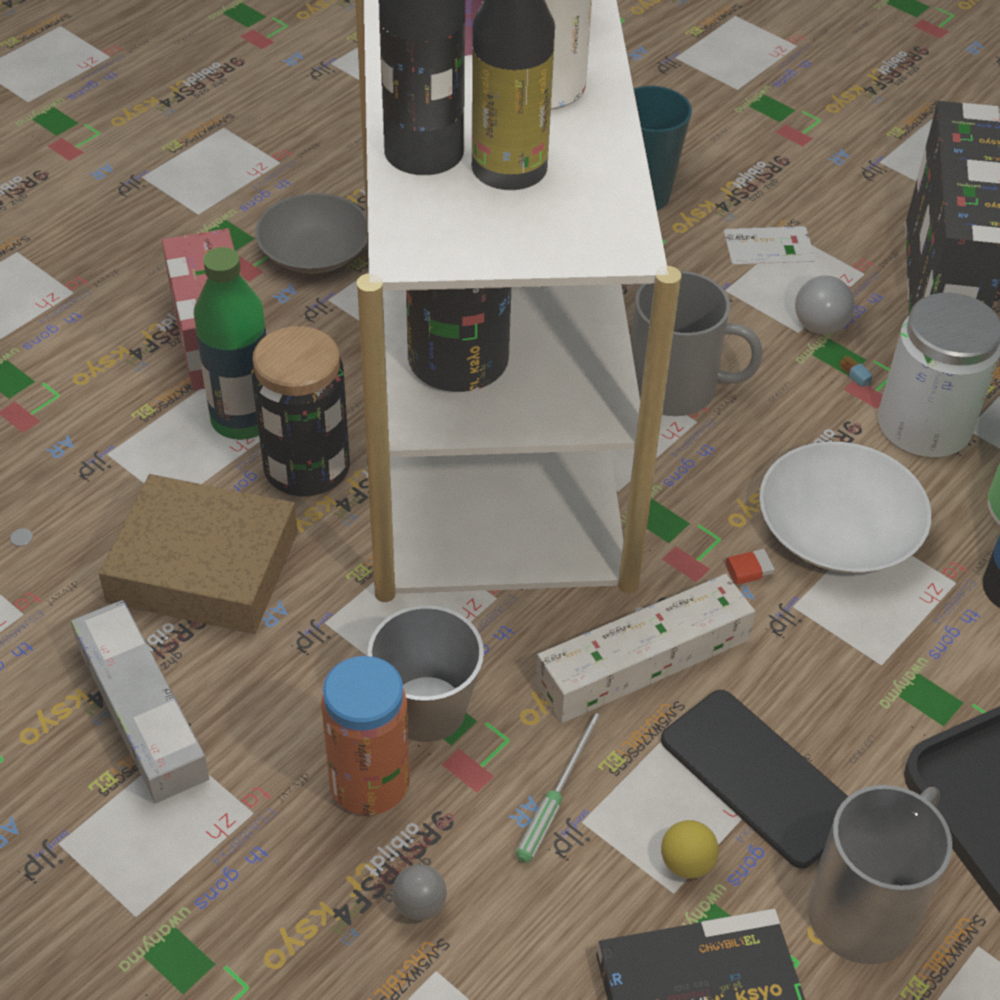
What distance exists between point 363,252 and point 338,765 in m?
0.648

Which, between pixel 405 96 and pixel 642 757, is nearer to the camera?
pixel 405 96

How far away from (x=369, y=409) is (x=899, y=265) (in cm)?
70.9

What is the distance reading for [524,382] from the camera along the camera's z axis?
4.407 feet

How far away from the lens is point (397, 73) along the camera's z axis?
1.176 metres

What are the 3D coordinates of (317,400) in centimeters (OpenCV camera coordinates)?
(-15.2, -8.3, 140.4)

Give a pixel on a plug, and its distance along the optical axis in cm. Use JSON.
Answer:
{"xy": [856, 371], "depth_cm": 159.6}

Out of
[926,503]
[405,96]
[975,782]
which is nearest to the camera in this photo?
[405,96]

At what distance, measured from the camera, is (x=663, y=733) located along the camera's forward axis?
1.334 m

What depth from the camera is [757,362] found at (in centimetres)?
154.0

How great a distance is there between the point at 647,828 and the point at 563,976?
0.452ft

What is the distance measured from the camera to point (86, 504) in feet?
4.875

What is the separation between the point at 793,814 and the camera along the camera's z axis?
1289 millimetres

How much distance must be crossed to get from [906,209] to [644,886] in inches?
33.46

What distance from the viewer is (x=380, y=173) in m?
1.238

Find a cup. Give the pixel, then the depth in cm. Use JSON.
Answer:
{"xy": [431, 666], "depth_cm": 136.1}

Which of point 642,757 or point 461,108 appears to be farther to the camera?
point 642,757

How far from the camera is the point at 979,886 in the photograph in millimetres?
1261

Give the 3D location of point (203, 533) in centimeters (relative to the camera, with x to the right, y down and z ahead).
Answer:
(-24.9, 2.8, 141.4)
